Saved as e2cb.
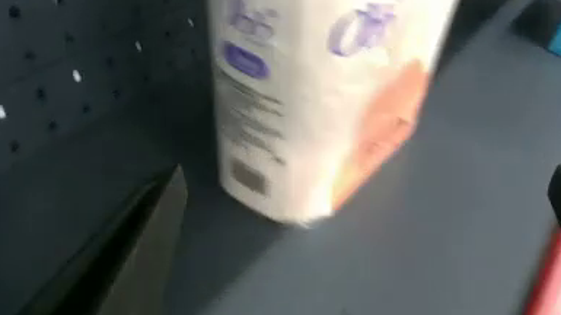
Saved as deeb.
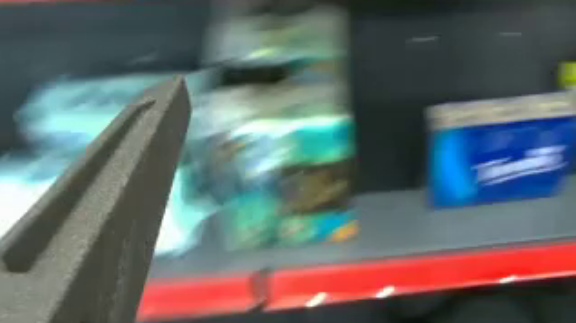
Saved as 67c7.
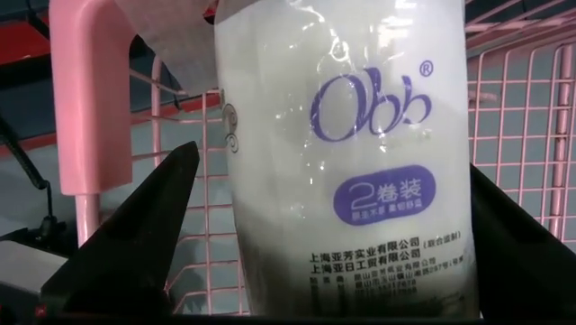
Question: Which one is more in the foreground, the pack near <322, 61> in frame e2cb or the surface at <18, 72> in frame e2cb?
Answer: The pack near <322, 61> in frame e2cb

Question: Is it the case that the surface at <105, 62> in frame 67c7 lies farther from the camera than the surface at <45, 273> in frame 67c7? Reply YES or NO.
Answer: NO

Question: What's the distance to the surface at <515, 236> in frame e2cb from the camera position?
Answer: Approx. 26.8 centimeters

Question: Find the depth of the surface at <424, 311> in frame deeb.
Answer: Approx. 102.4 centimeters

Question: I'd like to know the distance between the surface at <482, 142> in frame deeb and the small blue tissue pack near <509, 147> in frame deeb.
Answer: Approx. 3.4 centimeters

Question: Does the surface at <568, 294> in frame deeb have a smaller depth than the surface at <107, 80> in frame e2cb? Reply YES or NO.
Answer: NO

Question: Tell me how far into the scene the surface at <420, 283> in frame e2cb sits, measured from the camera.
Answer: Approx. 24.4 centimeters

